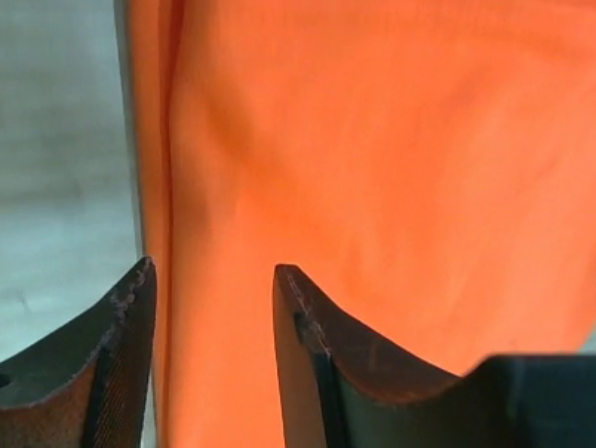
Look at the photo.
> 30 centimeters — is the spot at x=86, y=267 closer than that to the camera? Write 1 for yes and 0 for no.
1
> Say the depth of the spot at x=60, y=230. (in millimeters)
The camera is 159 millimeters from the spot at x=60, y=230.
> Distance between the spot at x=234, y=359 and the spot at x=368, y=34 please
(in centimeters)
Around 11.7 centimeters, point to point.
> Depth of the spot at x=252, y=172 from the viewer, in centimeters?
Looks like 17.2 centimeters.
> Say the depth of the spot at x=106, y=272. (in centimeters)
Looks like 17.3 centimeters.
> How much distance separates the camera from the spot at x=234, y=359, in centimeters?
Roughly 20.6 centimeters from the viewpoint.
